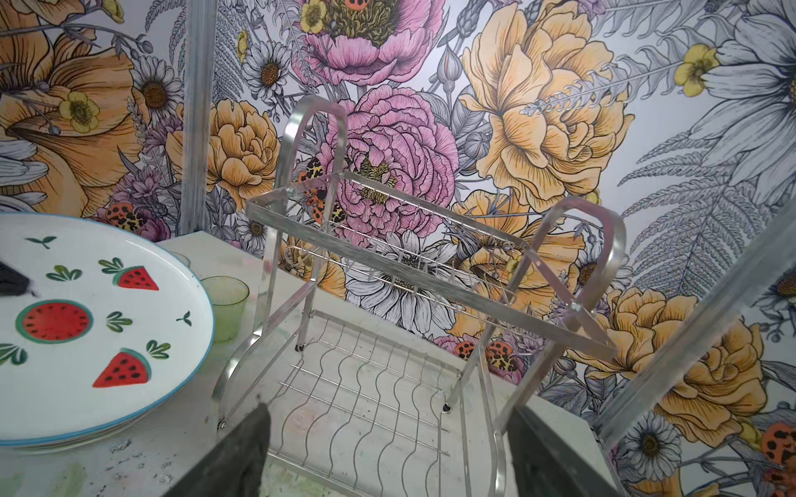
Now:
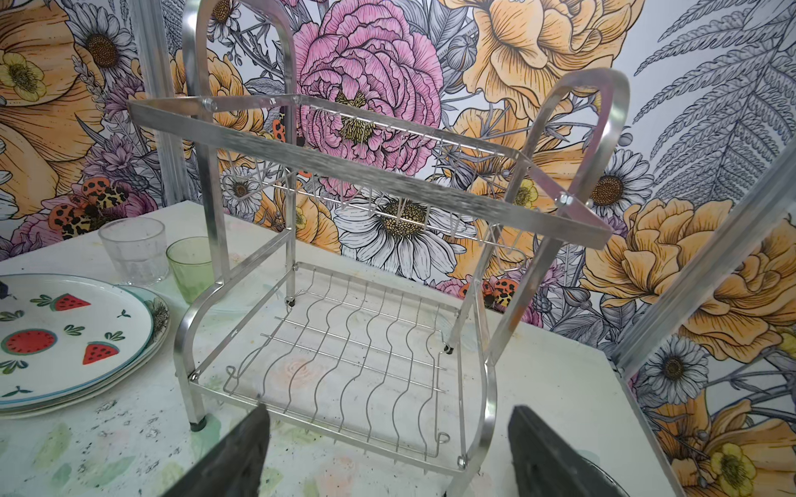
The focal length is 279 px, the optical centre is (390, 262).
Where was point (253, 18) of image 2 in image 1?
[297, 87]
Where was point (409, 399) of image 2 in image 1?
[417, 461]
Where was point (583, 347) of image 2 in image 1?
[568, 415]
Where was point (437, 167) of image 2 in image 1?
[446, 234]
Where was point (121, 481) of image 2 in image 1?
out of view
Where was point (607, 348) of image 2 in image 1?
[589, 418]
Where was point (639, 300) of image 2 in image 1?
[619, 374]
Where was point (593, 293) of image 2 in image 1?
[579, 364]
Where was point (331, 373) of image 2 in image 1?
[344, 428]
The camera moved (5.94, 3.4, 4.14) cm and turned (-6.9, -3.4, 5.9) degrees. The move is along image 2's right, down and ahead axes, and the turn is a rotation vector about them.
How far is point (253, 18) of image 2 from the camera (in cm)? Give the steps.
Same point in image 1: (297, 87)
Lens distortion: small, but non-square pixels can throw off triangulation
Depth: about 56.8 cm
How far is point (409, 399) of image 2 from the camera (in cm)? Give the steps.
Same point in image 1: (417, 461)
Lens distortion: small, but non-square pixels can throw off triangulation
Depth: about 42.3 cm
